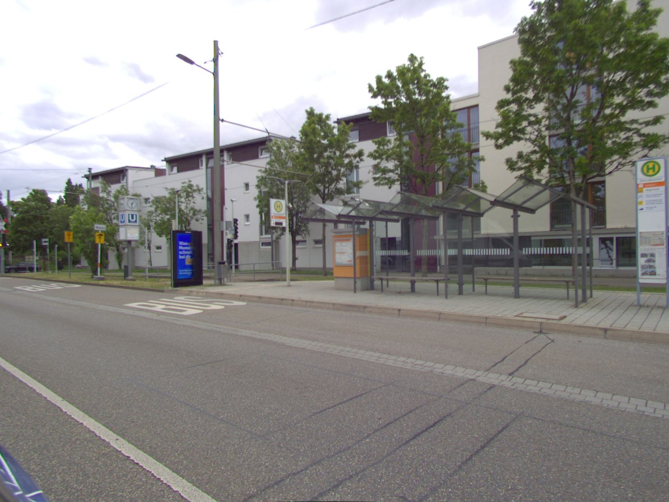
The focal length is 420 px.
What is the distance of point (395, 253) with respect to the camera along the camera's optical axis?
12939 millimetres

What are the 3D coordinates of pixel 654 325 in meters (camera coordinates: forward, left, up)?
(7.02, -5.35, -1.20)

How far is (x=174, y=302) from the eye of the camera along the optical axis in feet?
45.2

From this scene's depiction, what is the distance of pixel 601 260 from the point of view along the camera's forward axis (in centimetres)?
2063

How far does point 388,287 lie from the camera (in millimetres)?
14234

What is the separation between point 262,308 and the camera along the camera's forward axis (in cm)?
1159

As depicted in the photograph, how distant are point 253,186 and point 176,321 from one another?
87.7 ft

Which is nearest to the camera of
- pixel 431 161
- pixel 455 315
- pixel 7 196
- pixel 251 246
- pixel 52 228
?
pixel 455 315

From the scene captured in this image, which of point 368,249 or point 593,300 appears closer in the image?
point 593,300

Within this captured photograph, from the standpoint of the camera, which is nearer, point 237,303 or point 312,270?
point 237,303

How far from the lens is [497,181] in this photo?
81.6 feet

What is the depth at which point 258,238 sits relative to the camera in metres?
35.5

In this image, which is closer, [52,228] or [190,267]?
[190,267]

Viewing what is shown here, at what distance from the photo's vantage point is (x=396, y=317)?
31.2ft

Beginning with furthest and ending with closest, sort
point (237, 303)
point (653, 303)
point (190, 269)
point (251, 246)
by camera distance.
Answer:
point (251, 246), point (190, 269), point (237, 303), point (653, 303)

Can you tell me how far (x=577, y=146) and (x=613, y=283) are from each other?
5834 millimetres

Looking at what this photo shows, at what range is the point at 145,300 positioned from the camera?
14784 mm

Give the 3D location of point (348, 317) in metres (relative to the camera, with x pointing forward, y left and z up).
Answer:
(9.65, -0.33, -1.49)

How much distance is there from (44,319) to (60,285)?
15848 mm

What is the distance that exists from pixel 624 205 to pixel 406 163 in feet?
35.9

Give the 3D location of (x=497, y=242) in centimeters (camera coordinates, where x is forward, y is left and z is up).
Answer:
(2377, -923, 49)

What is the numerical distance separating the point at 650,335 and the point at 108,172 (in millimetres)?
51219

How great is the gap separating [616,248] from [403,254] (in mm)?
13633
